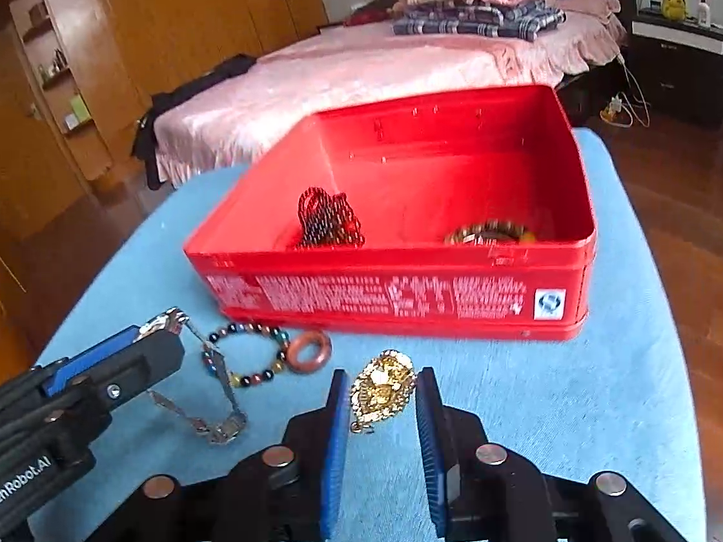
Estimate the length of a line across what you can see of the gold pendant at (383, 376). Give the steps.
True size ≈ 2.3 cm
Edge pixels: (383, 420), (384, 350)
Apparent size = √((384 - 383)² + (420 - 350)²) = 70 px
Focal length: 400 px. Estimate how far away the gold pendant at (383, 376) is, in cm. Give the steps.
Depth = focal length · true size / apparent size = 400 · 2.3 / 70 = 13.1 cm
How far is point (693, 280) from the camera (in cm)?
76.9
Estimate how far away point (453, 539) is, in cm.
6.5
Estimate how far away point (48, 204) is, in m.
2.485
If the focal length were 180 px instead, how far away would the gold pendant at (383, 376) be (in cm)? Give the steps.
Depth = focal length · true size / apparent size = 180 · 2.3 / 70 = 5.9 cm
